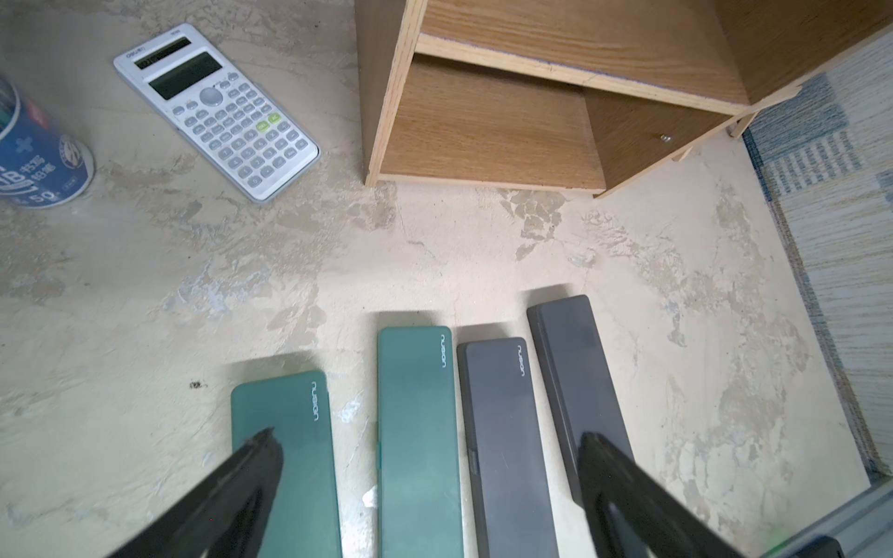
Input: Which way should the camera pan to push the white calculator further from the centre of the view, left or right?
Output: right
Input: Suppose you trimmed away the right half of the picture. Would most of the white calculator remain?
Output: yes
